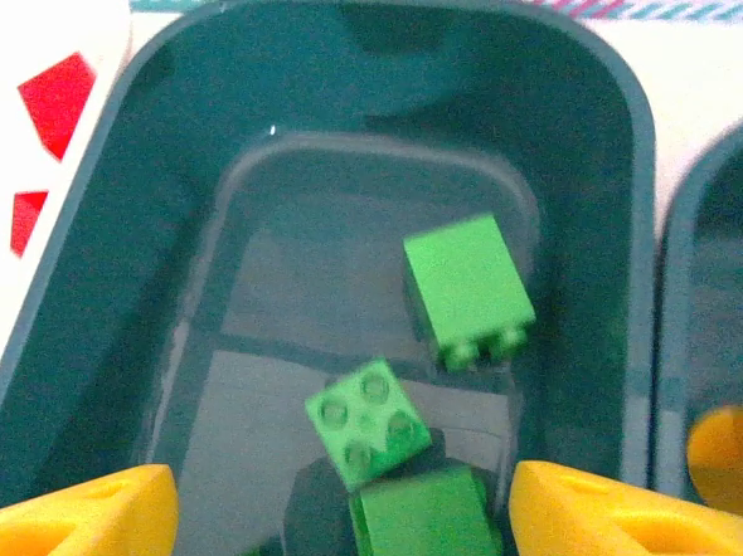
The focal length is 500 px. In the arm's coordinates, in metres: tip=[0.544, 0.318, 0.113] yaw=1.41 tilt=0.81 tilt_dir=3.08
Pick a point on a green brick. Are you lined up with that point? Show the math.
Green brick: at (428, 544)
Spot straight below the gripper: (364, 487)
Offset right in the picture ≈ 0.020 m
Offset up in the picture ≈ -0.017 m
Picture right, in the arm's axes = (cos(yaw), sin(yaw)) = (cos(1.41), sin(1.41)) = (0.160, 0.987)
Picture up, in the arm's axes = (-sin(yaw), cos(yaw)) = (-0.987, 0.160)
Move = offset right × picture right + offset up × picture up = 0.020 × (0.160, 0.987) + (-0.017) × (-0.987, 0.160) = (0.020, 0.017) m
Target = tip + move = (0.544, 0.318) + (0.020, 0.017) = (0.564, 0.335) m
Distance to move = √(0.020² + 0.017²) = 0.026 m
Lined up (within 0.02 m)? 0.026 ≥ 0.02, so no
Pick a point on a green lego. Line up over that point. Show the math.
Green lego: at (369, 427)
Spot straight below the gripper: (364, 487)
Offset right in the picture ≈ 0.003 m
Offset up in the picture ≈ 0.019 m
Picture right, in the arm's axes = (cos(yaw), sin(yaw)) = (cos(1.41), sin(1.41)) = (0.160, 0.987)
Picture up, in the arm's axes = (-sin(yaw), cos(yaw)) = (-0.987, 0.160)
Move = offset right × picture right + offset up × picture up = 0.003 × (0.160, 0.987) + 0.019 × (-0.987, 0.160) = (-0.018, 0.006) m
Target = tip + move = (0.544, 0.318) + (-0.018, 0.006) = (0.526, 0.324) m
Distance to move = √((-0.018)² + 0.006²) = 0.019 m
Already lined up (within 0.02 m)? 0.019 < 0.02, so yes
